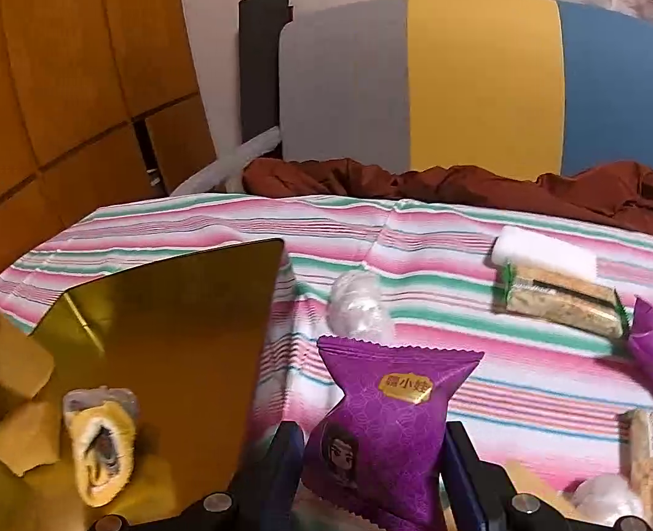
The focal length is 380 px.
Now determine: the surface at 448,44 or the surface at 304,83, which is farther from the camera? Farther: the surface at 304,83
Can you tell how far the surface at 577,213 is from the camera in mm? 388 millimeters, roughly.
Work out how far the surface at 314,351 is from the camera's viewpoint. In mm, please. I'd estimate 272 millimeters.
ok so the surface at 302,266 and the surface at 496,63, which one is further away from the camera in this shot It would be the surface at 496,63.
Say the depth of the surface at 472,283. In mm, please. 307 millimeters from the camera.
